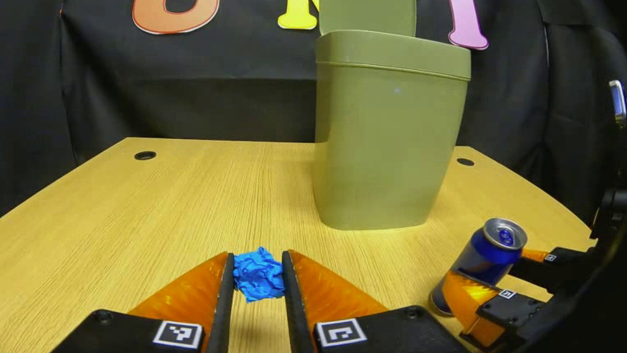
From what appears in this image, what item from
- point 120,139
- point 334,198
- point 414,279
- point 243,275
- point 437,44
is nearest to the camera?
point 243,275

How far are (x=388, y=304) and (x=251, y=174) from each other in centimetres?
35.9

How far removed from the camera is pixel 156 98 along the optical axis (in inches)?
24.02

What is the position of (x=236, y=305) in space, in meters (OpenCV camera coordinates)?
(-0.066, 0.143, 0.217)

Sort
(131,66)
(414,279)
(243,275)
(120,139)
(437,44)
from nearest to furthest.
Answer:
(243,275) < (437,44) < (414,279) < (131,66) < (120,139)

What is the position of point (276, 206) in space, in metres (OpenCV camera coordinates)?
(-0.055, 0.053, 0.394)

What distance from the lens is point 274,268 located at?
13.4cm

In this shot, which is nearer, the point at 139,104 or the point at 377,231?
the point at 377,231

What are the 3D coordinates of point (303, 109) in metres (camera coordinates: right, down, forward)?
(-0.024, -0.215, 0.721)

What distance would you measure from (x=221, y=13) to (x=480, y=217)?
82.0 centimetres

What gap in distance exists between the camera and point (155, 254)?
0.25 m

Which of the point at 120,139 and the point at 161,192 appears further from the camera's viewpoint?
the point at 120,139

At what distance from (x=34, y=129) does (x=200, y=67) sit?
0.54 metres

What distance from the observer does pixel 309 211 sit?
391 millimetres

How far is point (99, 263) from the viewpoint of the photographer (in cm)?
21.0

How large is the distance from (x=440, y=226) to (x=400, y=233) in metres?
0.08

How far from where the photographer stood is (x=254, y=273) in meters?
0.13

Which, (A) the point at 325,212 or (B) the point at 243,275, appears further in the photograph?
(A) the point at 325,212

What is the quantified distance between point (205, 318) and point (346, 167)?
0.26 metres

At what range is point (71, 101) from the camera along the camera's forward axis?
0.49m

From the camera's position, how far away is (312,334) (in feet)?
0.25

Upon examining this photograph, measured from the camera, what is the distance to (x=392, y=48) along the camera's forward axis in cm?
24.0

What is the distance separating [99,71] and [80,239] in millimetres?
613
